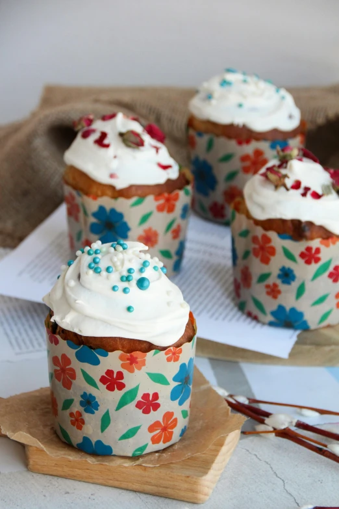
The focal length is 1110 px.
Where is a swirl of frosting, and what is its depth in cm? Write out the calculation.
Position in the image: (118, 295)
Endpoints: (56, 282), (188, 312)
Size in the image = √((188 - 56)² + (312 - 282)²) = 135 px
Actual size ≈ 6.4 cm
Depth = focal length × actual size / size in the image = 1110 × 6.4 / 135 = 52.6 cm
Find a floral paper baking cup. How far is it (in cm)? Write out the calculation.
Position in the image: (119, 397)
Endpoints: (50, 392), (189, 402)
Size in the image = √((189 - 50)² + (402 - 392)²) = 139 px
Actual size ≈ 6.7 cm
Depth = focal length × actual size / size in the image = 1110 × 6.7 / 139 = 53.5 cm
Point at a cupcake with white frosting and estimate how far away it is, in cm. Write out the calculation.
Position in the image: (119, 352)
Endpoints: (112, 244), (127, 455)
Size in the image = √((127 - 112)² + (455 - 244)²) = 212 px
Actual size ≈ 10.0 cm
Depth = focal length × actual size / size in the image = 1110 × 10.0 / 212 = 52.4 cm
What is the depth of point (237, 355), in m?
0.657
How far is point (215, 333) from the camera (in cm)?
66.1
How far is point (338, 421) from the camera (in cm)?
60.0
